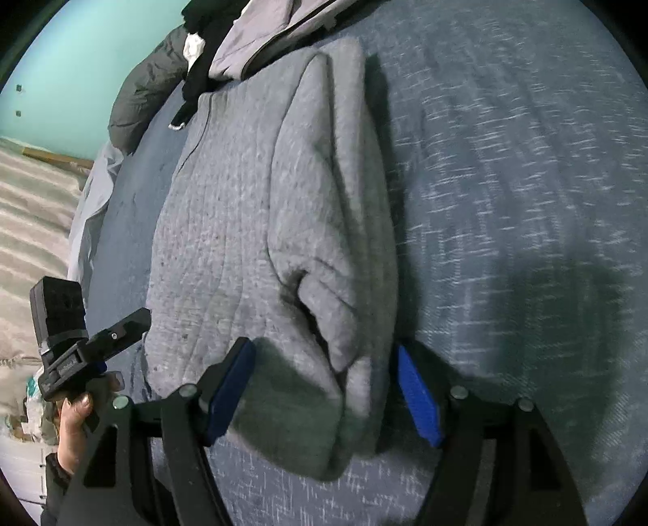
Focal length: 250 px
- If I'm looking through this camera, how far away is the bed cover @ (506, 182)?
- I'd estimate 0.09 m.
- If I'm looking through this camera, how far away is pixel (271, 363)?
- I'd estimate 0.10 m.
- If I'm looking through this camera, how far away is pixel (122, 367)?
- I'd estimate 0.35 m.
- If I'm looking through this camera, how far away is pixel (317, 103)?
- I'd estimate 0.10 m.
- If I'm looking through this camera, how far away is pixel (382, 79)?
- I'd estimate 0.14 m.
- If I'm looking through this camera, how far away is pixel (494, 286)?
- I'd estimate 0.09 m.
